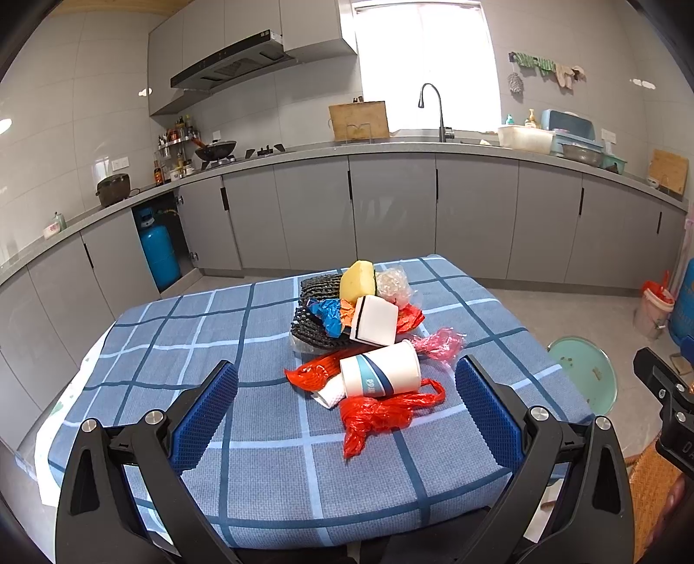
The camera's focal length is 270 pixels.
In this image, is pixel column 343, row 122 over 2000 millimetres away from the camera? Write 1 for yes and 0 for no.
0
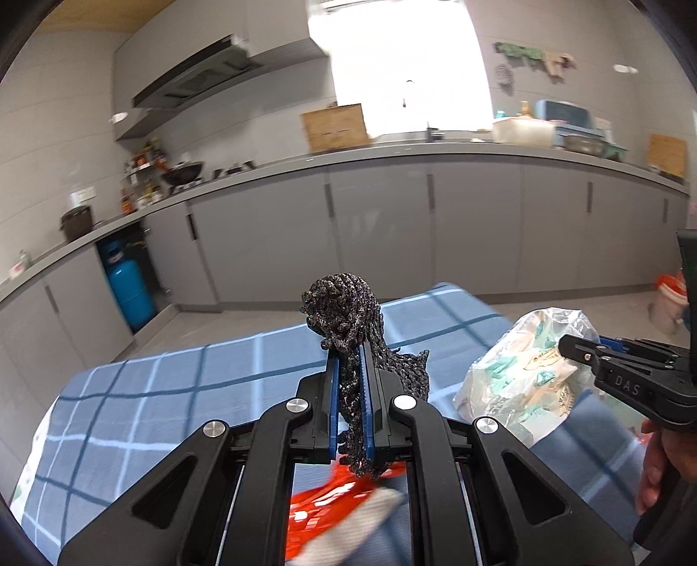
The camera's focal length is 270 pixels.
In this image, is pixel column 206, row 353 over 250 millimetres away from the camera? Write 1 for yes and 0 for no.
1
